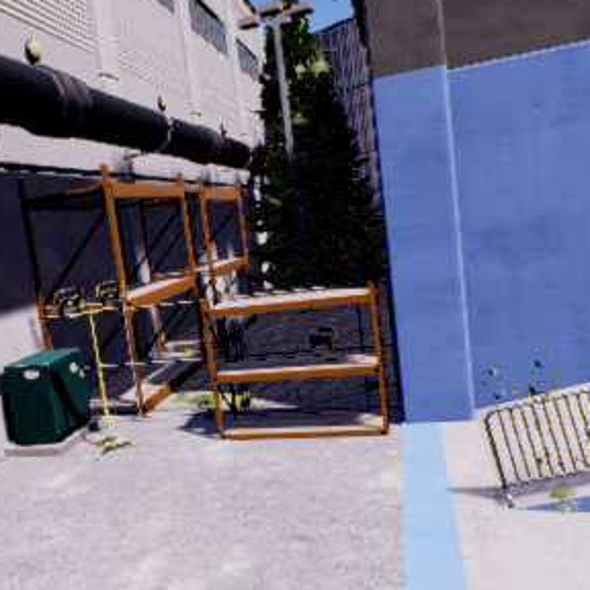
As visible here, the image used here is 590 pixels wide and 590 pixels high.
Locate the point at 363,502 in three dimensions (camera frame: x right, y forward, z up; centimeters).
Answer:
(73, 781, -242)

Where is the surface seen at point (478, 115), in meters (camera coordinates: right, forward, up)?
(2.44, 10.22, 2.50)

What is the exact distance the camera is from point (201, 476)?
8.94m

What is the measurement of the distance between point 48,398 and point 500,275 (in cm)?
723

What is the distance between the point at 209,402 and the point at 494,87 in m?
6.91

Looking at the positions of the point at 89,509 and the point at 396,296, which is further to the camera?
the point at 396,296

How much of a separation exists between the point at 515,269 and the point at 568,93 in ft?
7.99

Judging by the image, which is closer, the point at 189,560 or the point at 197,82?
the point at 189,560

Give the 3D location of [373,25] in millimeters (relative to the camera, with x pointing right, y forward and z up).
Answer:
(969, 9756, 3701)

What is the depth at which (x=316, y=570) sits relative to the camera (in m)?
6.35

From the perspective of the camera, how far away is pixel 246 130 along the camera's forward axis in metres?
33.0

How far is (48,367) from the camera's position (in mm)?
10190

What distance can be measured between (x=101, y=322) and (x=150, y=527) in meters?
8.40

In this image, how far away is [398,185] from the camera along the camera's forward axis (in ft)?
32.8

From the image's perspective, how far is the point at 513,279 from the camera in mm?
10457

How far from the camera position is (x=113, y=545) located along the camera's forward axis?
23.0 feet

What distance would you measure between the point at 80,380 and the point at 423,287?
19.5ft

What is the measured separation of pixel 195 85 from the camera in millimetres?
24604

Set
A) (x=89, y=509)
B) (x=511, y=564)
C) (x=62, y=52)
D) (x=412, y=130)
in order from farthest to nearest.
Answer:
(x=62, y=52)
(x=412, y=130)
(x=89, y=509)
(x=511, y=564)

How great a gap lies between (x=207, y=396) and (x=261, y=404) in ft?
3.40

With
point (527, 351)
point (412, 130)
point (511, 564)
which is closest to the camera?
point (511, 564)

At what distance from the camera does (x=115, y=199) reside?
1575cm

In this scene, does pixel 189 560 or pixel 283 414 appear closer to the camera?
pixel 189 560
